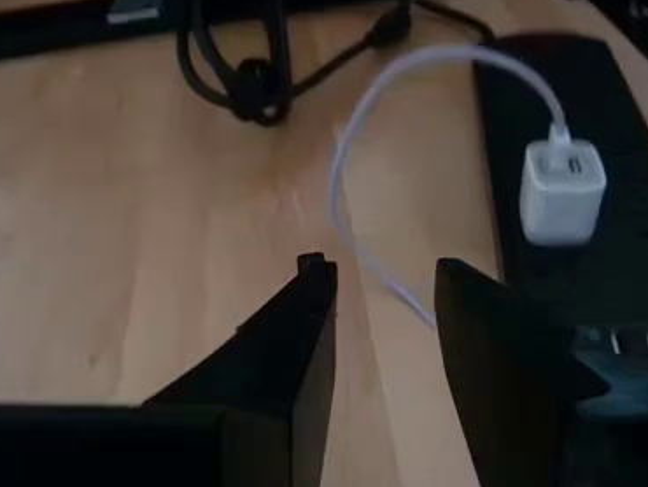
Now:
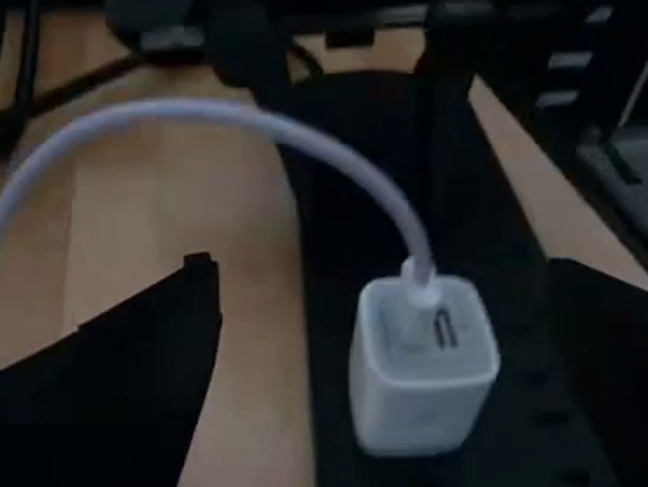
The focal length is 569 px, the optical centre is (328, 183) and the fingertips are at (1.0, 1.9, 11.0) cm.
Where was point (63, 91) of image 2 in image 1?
[318, 74]
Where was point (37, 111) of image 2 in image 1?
[299, 90]
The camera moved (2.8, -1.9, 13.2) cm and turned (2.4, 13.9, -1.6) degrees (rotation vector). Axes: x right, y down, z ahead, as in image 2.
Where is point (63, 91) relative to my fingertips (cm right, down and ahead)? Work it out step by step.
In image 1: (318, 74)
Lens distortion: small
Corrected for the turn = (318, 74) rotated by (-2.4, -13.9, 1.6) degrees = (180, 93)
Disparity in x = 180 − 63 = 117 px
Pixels from centre = 180 − 328 = -148 px
Depth = (focal length × move right − pixels from centre × move ahead) / disparity = (569 × 2.8 − (-148) × 13.2) / 117 = (1593.2 − (-1953.6)) / 117 = 3546.8 / 117 = 30.3 cm
Right of the camera = (x − centre x) × depth / focal length = (63 − 328) × 30.3 / 569 = -14.1 cm
Down from the camera = (y − centre y) × depth / focal length = (91 − 183) × 30.3 / 569 = -4.9 cm
From the fingertips = (right, down, depth) − fingertips = (-14.1, -4.9, 30.3) − (1.0, 1.9, 11.0) = (-15.1, -6.8, 19.3) cm
Would closing now pinch that exact spot? no
